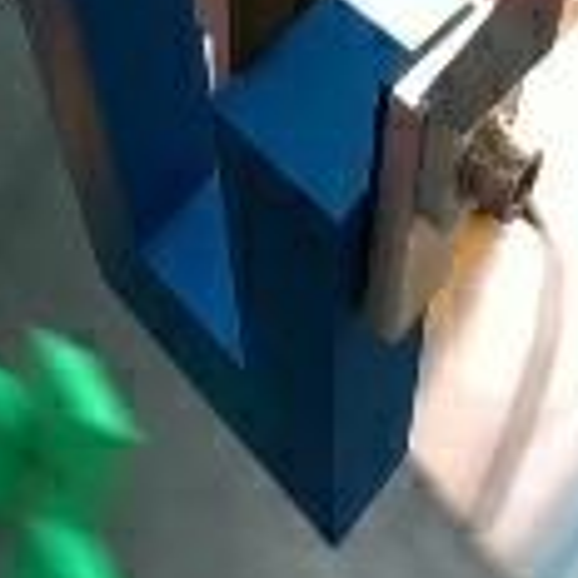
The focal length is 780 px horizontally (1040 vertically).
From where this photo was taken, how far away is the surface at (401, 211)?
about 11.8 centimetres
Guess how far the surface at (151, 386) is from the lens.
about 57.0 centimetres
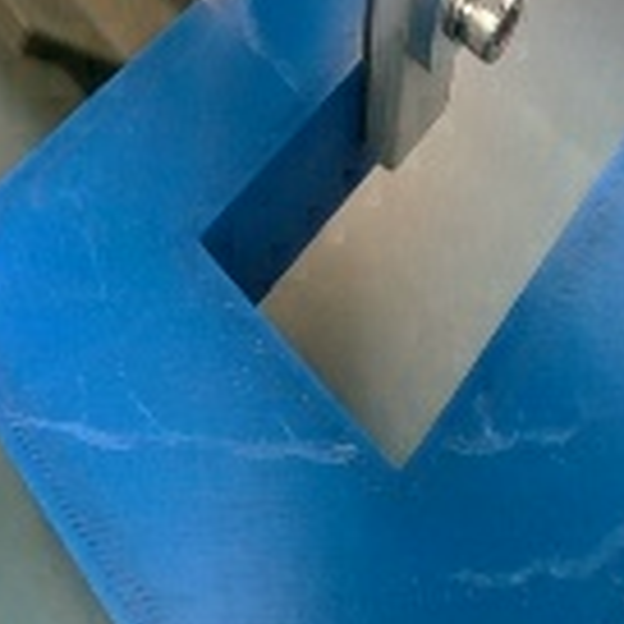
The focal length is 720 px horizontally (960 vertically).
From where this photo was taken, how far away is the surface at (534, 153)?
about 20.8 centimetres
Guess how far the surface at (474, 529) is from the lens.
about 10.1 centimetres
